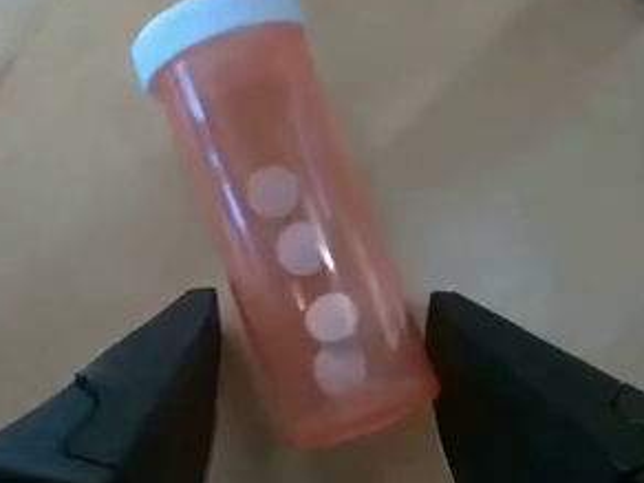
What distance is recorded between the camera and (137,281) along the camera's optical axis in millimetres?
109

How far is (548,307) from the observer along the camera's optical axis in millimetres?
116

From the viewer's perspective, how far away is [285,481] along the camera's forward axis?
0.350 feet

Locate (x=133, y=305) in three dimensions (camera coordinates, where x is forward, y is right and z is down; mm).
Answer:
(108, -29, 10)

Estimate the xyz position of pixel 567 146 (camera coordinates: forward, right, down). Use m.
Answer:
(0.122, 0.041, -0.016)

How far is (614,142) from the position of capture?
0.406ft

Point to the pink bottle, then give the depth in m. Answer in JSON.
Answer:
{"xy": [276, 237], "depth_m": 0.102}

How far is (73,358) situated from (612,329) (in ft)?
0.275

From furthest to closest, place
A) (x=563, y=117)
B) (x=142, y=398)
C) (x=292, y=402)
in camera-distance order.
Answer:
1. (x=563, y=117)
2. (x=292, y=402)
3. (x=142, y=398)

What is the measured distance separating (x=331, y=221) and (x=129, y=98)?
0.133 feet

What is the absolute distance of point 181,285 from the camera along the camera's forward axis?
0.360ft

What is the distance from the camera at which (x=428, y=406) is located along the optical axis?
111 millimetres

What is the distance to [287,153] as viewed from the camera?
0.335 ft

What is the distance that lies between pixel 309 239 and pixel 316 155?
12mm

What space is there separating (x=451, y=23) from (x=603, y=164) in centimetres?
3.5

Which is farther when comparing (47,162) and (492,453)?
(47,162)

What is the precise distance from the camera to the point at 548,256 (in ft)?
0.388

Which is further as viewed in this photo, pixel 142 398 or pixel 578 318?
pixel 578 318
